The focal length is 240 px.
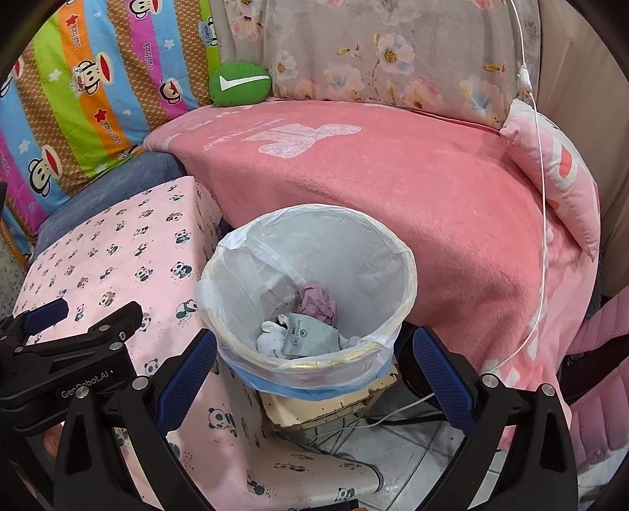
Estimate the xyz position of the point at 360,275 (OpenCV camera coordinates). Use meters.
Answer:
(0.072, 0.018, 0.389)

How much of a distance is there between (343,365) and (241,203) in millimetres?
467

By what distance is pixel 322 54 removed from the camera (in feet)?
2.48

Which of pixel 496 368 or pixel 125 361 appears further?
pixel 496 368

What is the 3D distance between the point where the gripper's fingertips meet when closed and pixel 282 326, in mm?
314

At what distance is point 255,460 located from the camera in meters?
0.20

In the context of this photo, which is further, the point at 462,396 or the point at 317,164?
the point at 317,164

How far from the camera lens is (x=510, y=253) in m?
0.24

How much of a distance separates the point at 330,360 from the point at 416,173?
33.7cm

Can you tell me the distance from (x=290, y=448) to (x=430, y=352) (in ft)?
1.22

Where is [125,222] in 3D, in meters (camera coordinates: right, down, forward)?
(-0.416, -0.093, 0.405)

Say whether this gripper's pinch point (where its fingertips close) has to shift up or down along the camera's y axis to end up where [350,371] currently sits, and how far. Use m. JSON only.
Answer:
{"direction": "down", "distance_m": 0.061}

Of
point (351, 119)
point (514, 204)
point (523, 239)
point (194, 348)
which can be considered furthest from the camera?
point (351, 119)

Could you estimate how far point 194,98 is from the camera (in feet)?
3.15

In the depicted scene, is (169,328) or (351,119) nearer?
(169,328)

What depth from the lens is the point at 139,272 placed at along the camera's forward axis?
0.30 m

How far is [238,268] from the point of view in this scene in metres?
0.32

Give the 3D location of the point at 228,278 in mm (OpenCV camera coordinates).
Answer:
(-112, 17, 300)

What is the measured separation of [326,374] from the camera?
19.8 cm

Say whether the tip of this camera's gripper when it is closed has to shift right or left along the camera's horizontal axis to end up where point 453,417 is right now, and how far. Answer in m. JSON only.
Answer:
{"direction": "right", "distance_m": 0.048}

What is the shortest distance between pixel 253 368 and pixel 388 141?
51.8 centimetres

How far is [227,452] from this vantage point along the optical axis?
0.15 m

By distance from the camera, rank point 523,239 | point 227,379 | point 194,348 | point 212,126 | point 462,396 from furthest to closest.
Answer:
point 212,126
point 523,239
point 227,379
point 194,348
point 462,396

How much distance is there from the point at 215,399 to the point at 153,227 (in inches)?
13.65

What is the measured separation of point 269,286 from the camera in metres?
0.40

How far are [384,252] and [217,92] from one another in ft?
4.25

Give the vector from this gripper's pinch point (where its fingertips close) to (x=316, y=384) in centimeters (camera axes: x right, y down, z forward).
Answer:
(-0.1, 7.5, 7.9)
